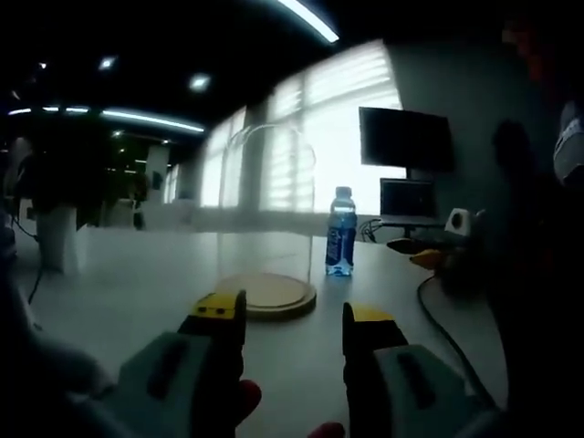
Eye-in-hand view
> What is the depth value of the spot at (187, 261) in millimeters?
451 mm
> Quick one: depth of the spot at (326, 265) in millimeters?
466 mm
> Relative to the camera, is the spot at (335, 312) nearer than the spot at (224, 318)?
no
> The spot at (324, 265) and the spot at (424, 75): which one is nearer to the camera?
the spot at (324, 265)
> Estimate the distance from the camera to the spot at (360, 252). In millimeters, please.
765 mm
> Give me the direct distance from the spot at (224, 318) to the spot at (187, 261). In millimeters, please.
465 mm
